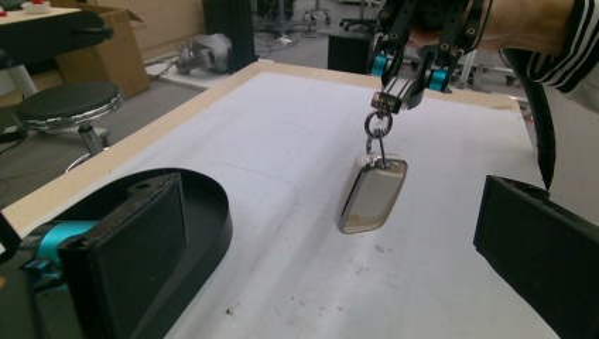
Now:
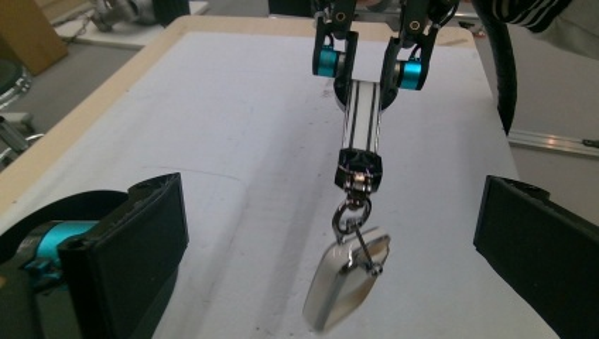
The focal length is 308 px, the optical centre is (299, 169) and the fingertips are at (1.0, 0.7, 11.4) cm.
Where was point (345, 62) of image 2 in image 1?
[391, 64]
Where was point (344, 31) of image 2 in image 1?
[394, 46]
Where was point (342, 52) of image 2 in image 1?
[390, 59]
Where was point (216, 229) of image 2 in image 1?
[267, 217]
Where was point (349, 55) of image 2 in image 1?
[395, 60]
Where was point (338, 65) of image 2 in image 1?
[386, 66]
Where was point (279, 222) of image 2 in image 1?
[321, 220]
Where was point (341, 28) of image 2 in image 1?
[392, 44]
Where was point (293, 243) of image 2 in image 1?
[332, 238]
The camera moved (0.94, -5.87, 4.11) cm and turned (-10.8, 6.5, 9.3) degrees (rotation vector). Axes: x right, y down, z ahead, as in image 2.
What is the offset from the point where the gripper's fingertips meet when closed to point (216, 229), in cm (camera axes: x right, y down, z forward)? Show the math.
Same point in image 1: (267, 217)
Lens distortion: small
Without the rotation = (267, 217) rotated by (10.8, -6.5, -9.3) degrees = (235, 166)
Shift in y = 166 - 229 = -63 px
Pixels from centre = 166 - 169 = -3 px
Depth = (focal length · move down - pixels from centre · move ahead) / shift = (308 · (-5.87) - (-3) · 4.11) / (-63) = (-1807.96 - (-12.33)) / (-63) = -1795.63 / (-63) = 28.5 cm
Right of the camera = (x - centre x) · depth / focal length = (216 - 299) · 28.5 / 308 = -7.7 cm
Down from the camera = (y - centre y) · depth / focal length = (229 - 169) · 28.5 / 308 = 5.6 cm
From the fingertips = (right, down, depth) - fingertips = (-7.7, 5.6, 28.5) - (1.0, 0.7, 11.4) = (-8.7, 4.9, 17.1) cm
Between the fingers? no
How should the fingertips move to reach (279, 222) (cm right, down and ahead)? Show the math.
Same point in image 1: (321, 220)
Lens distortion: small
Without the rotation = (321, 220) rotated by (10.8, -6.5, -9.3) degrees = (289, 160)
Shift in y = 160 - 222 = -62 px
Pixels from centre = 160 - 169 = -9 px
Depth = (focal length · move down - pixels from centre · move ahead) / shift = (308 · (-5.87) - (-9) · 4.11) / (-62) = (-1807.96 - (-36.99)) / (-62) = -1770.97 / (-62) = 28.6 cm
Right of the camera = (x - centre x) · depth / focal length = (279 - 299) · 28.6 / 308 = -1.9 cm
Down from the camera = (y - centre y) · depth / focal length = (222 - 169) · 28.6 / 308 = 4.9 cm
From the fingertips = (right, down, depth) - fingertips = (-1.9, 4.9, 28.6) - (1.0, 0.7, 11.4) = (-2.9, 4.2, 17.2) cm
Between the fingers? no
